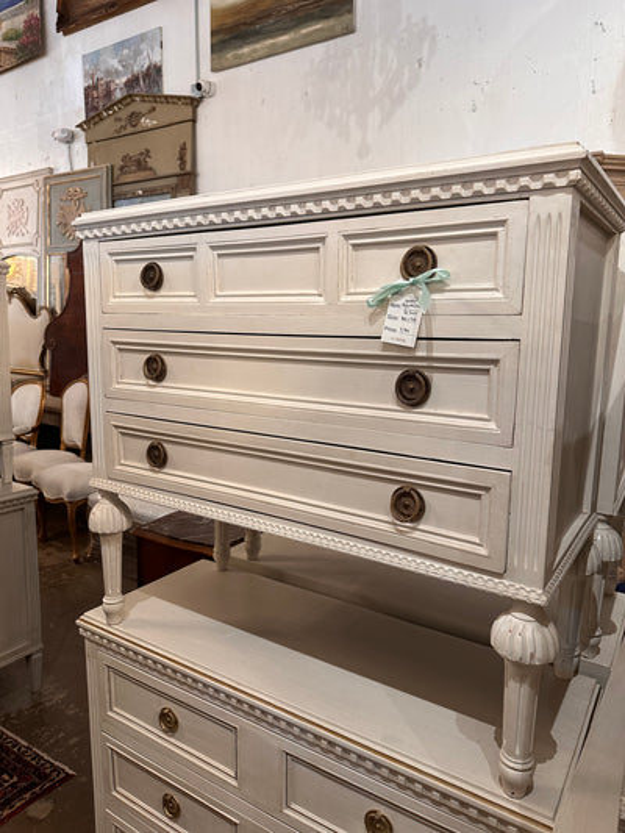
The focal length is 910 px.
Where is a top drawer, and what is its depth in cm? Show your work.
Location: (319, 269)
Endpoints: (103, 288), (522, 253)
Span in pixels = √((522 - 103)² + (288 - 253)²) = 420 px
Real span ≈ 75.6 cm
Depth = focal length · real span / span in pixels = 910 · 75.6 / 420 = 163.8 cm
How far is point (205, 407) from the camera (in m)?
1.840
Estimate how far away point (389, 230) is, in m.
1.529
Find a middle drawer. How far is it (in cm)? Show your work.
Location: (325, 383)
Endpoints: (103, 361), (513, 399)
Span in pixels = √((513 - 103)² + (399 - 361)²) = 412 px
Real span ≈ 73.8 cm
Depth = focal length · real span / span in pixels = 910 · 73.8 / 412 = 163.0 cm
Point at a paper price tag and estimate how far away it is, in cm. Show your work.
Location: (402, 321)
Endpoints: (397, 343), (410, 293)
Span in pixels = √((410 - 397)² + (343 - 293)²) = 52 px
Real span ≈ 8.7 cm
Depth = focal length · real span / span in pixels = 910 · 8.7 / 52 = 152.2 cm
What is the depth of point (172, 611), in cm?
219.0
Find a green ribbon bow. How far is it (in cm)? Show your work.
Location: (407, 285)
Endpoints: (367, 300), (450, 275)
Span in pixels = √((450 - 367)² + (300 - 275)²) = 87 px
Real span ≈ 14.5 cm
Depth = focal length · real span / span in pixels = 910 · 14.5 / 87 = 151.7 cm
